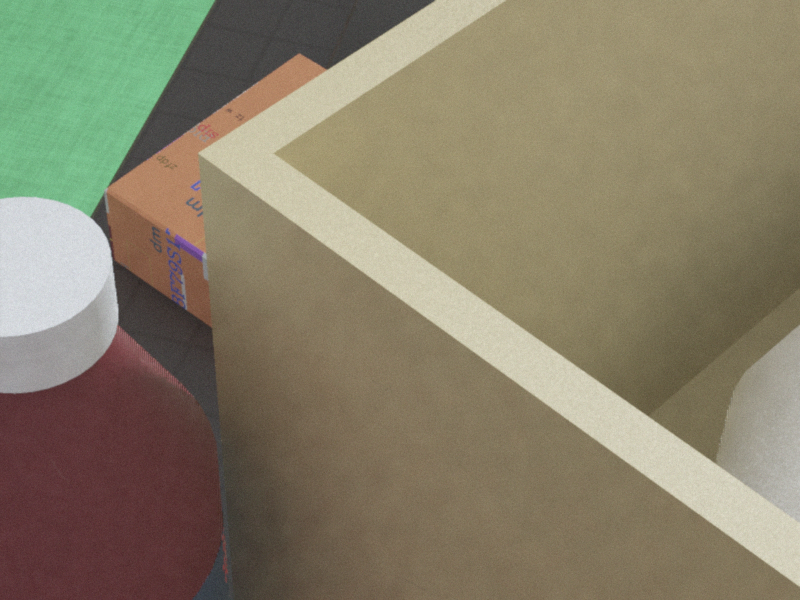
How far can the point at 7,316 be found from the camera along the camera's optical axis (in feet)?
1.018

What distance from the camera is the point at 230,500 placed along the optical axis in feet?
1.294

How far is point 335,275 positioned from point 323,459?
0.049 metres

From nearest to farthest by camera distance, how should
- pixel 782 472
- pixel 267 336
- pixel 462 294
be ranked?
pixel 462 294 < pixel 267 336 < pixel 782 472

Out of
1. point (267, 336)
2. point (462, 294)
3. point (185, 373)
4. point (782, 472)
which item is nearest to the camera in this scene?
point (462, 294)

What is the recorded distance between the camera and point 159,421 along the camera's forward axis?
34.0 cm

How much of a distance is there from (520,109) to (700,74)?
6.4 centimetres

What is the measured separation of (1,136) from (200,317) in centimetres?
136.7

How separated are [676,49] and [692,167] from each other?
43 mm

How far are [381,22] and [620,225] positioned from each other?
187 mm

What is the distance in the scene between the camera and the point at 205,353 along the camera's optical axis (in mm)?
528

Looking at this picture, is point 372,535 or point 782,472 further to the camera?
point 782,472

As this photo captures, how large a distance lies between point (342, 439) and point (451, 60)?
0.223 feet

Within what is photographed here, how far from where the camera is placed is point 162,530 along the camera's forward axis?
0.340 m

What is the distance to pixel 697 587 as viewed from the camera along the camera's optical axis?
0.957ft

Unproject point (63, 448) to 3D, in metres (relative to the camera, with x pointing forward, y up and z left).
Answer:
(0.326, -0.023, 0.053)

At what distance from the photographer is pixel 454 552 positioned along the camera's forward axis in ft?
1.113

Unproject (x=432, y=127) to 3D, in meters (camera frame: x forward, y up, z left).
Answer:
(0.362, 0.030, -0.006)

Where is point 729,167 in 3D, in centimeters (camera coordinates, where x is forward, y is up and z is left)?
(46.7, 3.0, -7.5)

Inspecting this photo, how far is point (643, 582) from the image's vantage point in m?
0.302

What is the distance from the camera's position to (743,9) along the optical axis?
42.9cm

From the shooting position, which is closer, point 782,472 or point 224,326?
point 224,326

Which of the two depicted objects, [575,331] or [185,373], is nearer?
[575,331]
